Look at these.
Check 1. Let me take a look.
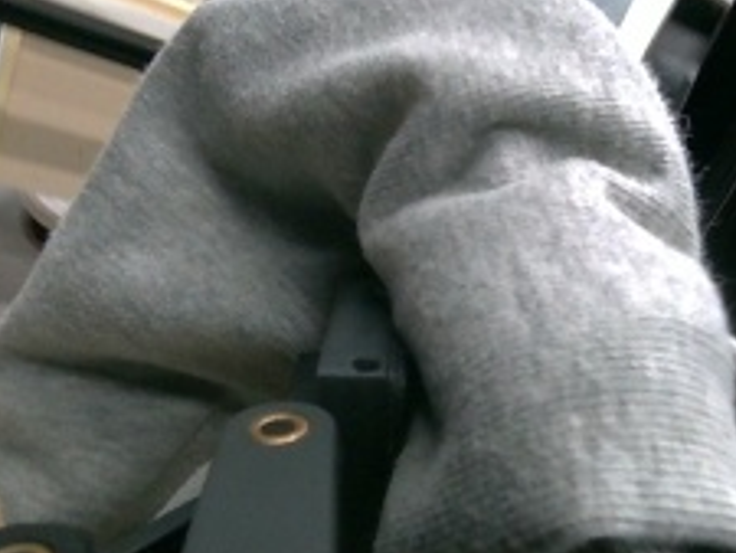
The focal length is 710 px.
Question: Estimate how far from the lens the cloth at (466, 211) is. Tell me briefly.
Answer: I'd say 8.2 centimeters.

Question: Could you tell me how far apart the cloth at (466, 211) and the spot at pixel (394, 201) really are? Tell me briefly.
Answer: I'd say 1.1 centimeters.

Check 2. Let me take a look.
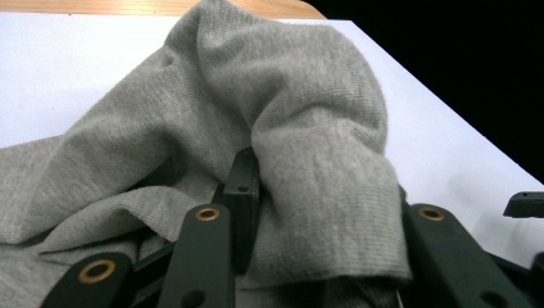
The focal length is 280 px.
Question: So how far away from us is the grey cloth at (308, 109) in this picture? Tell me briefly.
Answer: The depth is 8.4 centimeters.

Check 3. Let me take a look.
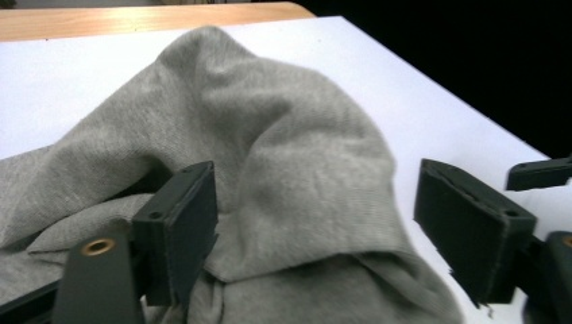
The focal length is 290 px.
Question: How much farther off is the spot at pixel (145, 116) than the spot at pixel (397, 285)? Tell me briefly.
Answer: Approximately 2.8 centimeters.

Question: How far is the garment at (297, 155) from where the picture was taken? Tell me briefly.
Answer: Looks like 9.3 centimeters.

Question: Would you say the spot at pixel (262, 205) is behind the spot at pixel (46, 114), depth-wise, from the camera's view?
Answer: No.

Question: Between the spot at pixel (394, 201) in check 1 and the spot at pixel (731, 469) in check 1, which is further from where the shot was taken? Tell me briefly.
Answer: The spot at pixel (394, 201) in check 1 lies farther out.

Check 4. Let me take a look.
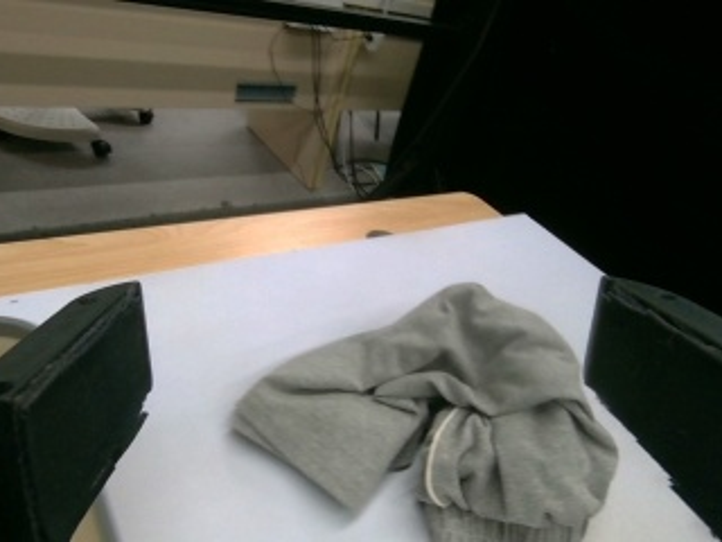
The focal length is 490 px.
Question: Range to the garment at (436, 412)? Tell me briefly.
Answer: Looks like 35.6 centimeters.

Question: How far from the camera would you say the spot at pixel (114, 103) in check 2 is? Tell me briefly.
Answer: It's about 11.7 centimeters away.

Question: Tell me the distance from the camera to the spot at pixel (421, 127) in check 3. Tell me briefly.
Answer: I'd say 32.1 centimeters.

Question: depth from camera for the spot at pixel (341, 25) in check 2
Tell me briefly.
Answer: Estimated at 43.9 centimeters.

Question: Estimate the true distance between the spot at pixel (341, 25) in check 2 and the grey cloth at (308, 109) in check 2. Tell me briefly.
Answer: Looks like 41.5 centimeters.

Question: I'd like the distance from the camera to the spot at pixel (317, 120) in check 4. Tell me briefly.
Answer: Approximately 173.4 centimeters.

